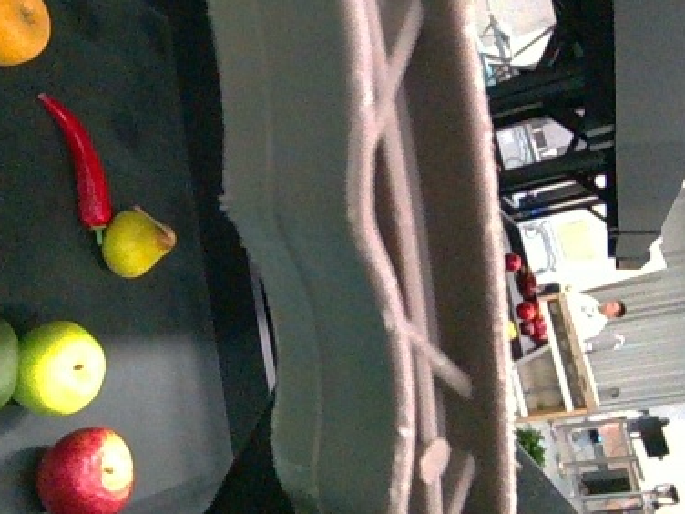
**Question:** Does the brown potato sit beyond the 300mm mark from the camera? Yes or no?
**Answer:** no brown potato visible

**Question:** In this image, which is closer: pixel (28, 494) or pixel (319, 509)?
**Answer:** pixel (319, 509)

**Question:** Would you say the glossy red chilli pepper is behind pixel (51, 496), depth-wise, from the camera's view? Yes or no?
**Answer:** yes

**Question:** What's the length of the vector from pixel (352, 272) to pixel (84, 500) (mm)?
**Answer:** around 614mm

